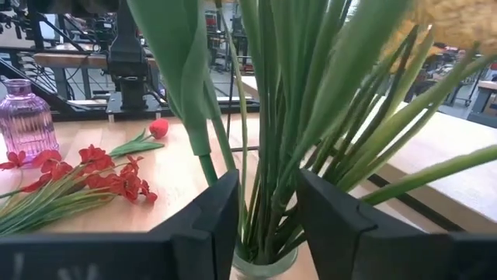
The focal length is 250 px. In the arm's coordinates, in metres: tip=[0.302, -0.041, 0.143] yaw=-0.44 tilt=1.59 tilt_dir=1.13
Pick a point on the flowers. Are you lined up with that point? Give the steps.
Flowers: pixel (302, 117)
Spot straight below the gripper: (266, 235)
Gap right in the image ≈ 0.011 m
Gap up in the image ≈ 0.005 m
Image right, in the arm's axes = (cos(yaw), sin(yaw)) = (cos(-0.44), sin(-0.44)) = (0.905, -0.426)
Image up, in the arm's axes = (-sin(yaw), cos(yaw)) = (0.426, 0.905)
Move = gap right × image right + gap up × image up = 0.011 × (0.905, -0.426) + 0.005 × (0.426, 0.905) = (0.012, 0.000) m
Target = tip + move = (0.302, -0.041) + (0.012, 0.000) = (0.314, -0.041) m
Distance to move = √(0.012² + 0.000²) = 0.012 m
Lined up (within 0.02 m)? 0.012 < 0.02, so yes
